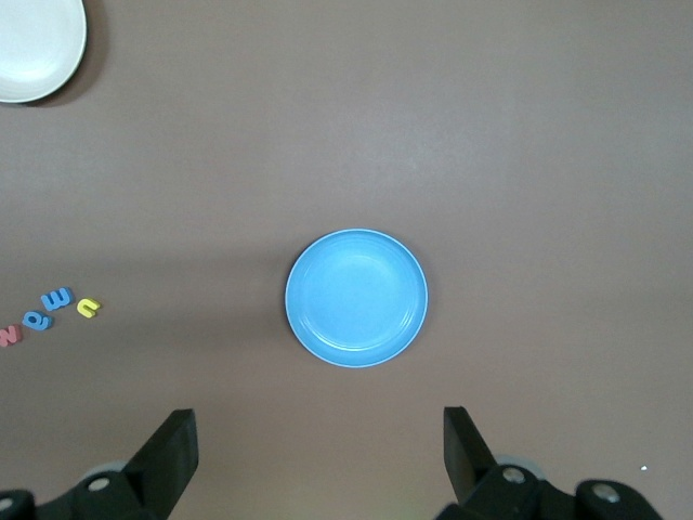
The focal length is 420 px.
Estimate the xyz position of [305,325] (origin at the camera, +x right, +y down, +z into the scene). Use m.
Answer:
(-0.061, 0.090, 0.592)

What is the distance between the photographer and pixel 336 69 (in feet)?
1.82

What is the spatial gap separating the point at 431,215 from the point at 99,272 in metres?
0.47

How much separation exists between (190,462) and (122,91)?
1.824 ft

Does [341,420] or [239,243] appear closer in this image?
[239,243]

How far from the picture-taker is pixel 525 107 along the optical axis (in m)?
0.57

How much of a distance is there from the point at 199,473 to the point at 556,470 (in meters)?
0.56

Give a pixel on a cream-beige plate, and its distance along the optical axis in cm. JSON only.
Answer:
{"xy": [34, 43], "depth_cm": 52.7}

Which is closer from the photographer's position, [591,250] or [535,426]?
[591,250]

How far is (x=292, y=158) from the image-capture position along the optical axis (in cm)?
57.1

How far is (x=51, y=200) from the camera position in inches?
22.20

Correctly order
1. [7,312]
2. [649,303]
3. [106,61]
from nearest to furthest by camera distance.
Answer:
[106,61] < [7,312] < [649,303]

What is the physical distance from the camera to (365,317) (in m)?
0.60

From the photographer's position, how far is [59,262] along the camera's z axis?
0.58 metres

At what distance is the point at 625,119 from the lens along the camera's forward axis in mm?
582

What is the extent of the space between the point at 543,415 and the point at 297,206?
0.49 meters

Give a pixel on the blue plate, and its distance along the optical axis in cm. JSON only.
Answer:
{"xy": [356, 298], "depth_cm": 59.8}

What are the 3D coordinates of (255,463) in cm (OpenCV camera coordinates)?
(-14.4, 30.8, 63.8)

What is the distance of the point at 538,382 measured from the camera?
63.8cm
